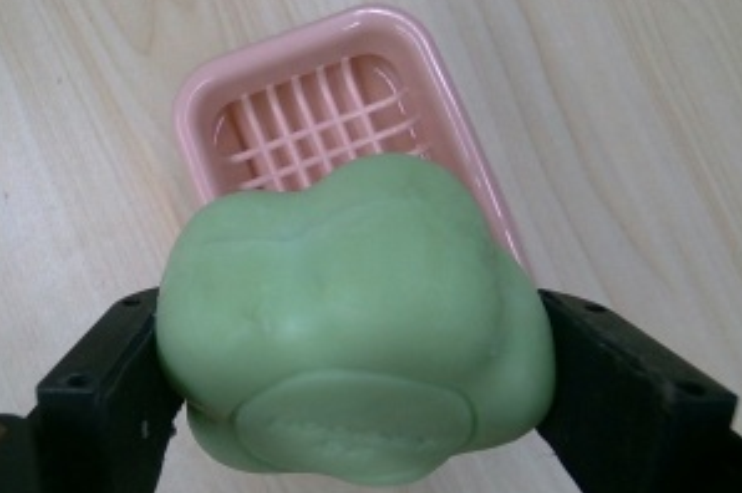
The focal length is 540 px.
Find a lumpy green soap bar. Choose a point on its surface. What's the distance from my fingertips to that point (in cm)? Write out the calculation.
Where the fingertips would meet: pixel (343, 312), depth ~ 11.2 cm
Lumpy green soap bar: pixel (354, 329), depth ~ 6.7 cm
Forward = object depth - fingertip depth = 6.7 - 11.2 = -4.5 cm
Right of the fingertips ~ -0.2 cm
Down from the fingertips ~ -0.1 cm
Total distance = sqrt(forward**2 + right**2 + down**2) = sqrt((-4.5)**2 + (-0.2)**2 + (-0.1)**2) = 4.5 cm
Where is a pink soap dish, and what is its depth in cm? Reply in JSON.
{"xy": [329, 95], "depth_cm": 17.5}
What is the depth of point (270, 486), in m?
0.188
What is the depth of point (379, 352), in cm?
6.7
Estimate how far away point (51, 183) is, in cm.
19.2
